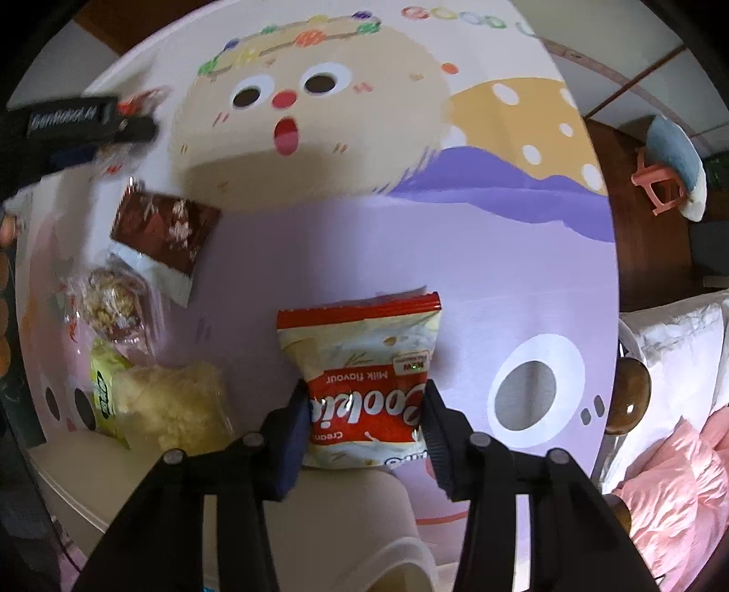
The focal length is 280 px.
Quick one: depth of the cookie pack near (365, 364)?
10.8 centimetres
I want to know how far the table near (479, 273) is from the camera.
12.3 centimetres
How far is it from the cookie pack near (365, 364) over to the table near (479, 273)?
6.8 centimetres
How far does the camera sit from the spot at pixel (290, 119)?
11.8 centimetres
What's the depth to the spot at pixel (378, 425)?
10.7 centimetres
